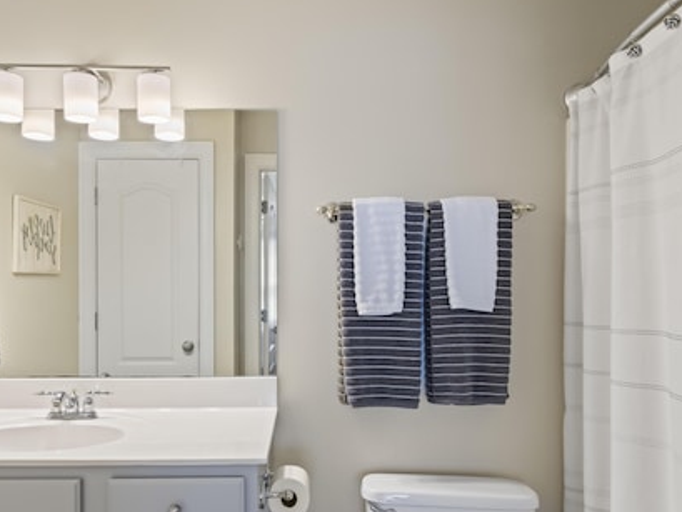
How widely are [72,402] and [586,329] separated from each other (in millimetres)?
1545

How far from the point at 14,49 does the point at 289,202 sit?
1024 millimetres

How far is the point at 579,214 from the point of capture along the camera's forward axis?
6.16 feet

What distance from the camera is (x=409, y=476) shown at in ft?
6.11

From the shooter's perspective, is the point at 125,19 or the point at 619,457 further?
the point at 125,19

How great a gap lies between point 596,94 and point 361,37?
74 centimetres

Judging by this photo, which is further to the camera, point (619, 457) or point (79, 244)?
point (79, 244)

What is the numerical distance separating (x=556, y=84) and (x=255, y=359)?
132cm

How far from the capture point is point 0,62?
1937 millimetres

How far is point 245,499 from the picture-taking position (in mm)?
1334

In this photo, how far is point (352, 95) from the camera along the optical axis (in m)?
2.00

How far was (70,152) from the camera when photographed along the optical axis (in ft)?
6.31

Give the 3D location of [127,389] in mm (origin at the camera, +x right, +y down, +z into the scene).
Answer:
(-697, 435, 1893)

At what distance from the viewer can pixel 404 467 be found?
194 cm

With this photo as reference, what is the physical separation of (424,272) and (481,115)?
0.56 metres

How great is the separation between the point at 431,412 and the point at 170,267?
0.97m

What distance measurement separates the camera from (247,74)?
1.99 meters

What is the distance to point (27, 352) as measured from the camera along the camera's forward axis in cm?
189

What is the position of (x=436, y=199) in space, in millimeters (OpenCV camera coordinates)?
(306, -181, 2001)

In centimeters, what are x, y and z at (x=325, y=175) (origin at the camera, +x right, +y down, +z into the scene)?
(-5, -26, 199)

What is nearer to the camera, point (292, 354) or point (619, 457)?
point (619, 457)
